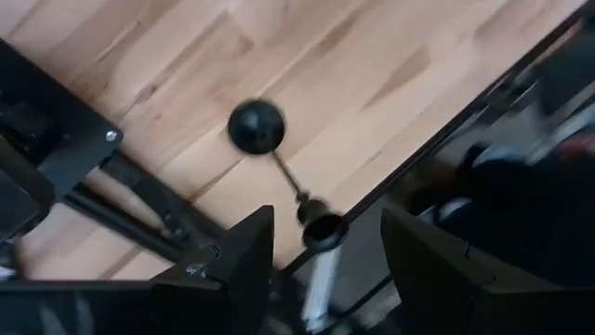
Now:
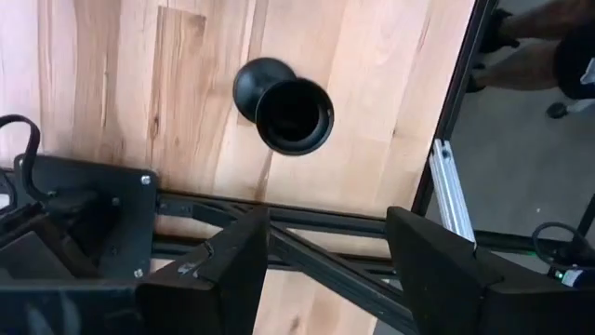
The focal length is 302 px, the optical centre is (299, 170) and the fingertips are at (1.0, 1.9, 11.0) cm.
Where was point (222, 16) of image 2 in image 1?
[266, 55]
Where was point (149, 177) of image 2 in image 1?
[115, 135]
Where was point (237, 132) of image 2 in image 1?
[214, 141]
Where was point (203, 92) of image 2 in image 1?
[210, 95]
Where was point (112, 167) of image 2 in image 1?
[78, 100]
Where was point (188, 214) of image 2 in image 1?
[128, 183]
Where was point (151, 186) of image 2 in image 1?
[111, 144]
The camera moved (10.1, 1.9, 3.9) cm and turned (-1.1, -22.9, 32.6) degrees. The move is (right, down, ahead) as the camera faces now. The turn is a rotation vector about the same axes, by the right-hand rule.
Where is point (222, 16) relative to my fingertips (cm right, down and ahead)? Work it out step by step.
Match in image 1: (266, 55)
Lens distortion: small
Without the rotation = (266, 55) rotated by (1.1, 22.9, -32.6) degrees = (323, 52)
Parallax in x = 323 − 222 = 101 px
Pixels from centre = 323 − 299 = 24 px
Depth = (focal length × move right − pixels from centre × move ahead) / parallax = (302 × 10.1 − 24 × 3.9) / 101 = (3050.2 − 93.6) / 101 = 2956.6 / 101 = 29.3 cm
Right of the camera = (x − centre x) × depth / focal length = (222 − 299) × 29.3 / 302 = -7.5 cm
Down from the camera = (y − centre y) × depth / focal length = (16 − 170) × 29.3 / 302 = -14.9 cm
Offset = (right, down, depth) − fingertips = (-7.5, -14.9, 29.3) − (1.0, 1.9, 11.0) = (-8.5, -16.8, 18.3) cm
Between the fingers? no
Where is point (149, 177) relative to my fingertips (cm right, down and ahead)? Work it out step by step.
Match in image 1: (115, 135)
Lens distortion: small
Without the rotation = (115, 135) rotated by (1.1, 22.9, -32.6) degrees = (256, 194)
Parallax in x = 256 − 149 = 107 px
Pixels from centre = 256 − 299 = -43 px
Depth = (focal length × move right − pixels from centre × move ahead) / parallax = (302 × 10.1 − (-43) × 3.9) / 107 = (3050.2 − (-167.7)) / 107 = 3217.9 / 107 = 30.1 cm
Right of the camera = (x − centre x) × depth / focal length = (149 − 299) × 30.1 / 302 = -15.0 cm
Down from the camera = (y − centre y) × depth / focal length = (177 − 170) × 30.1 / 302 = 0.7 cm
Offset = (right, down, depth) − fingertips = (-15.0, 0.7, 30.1) − (1.0, 1.9, 11.0) = (-16.0, -1.2, 19.1) cm
Between the fingers? no
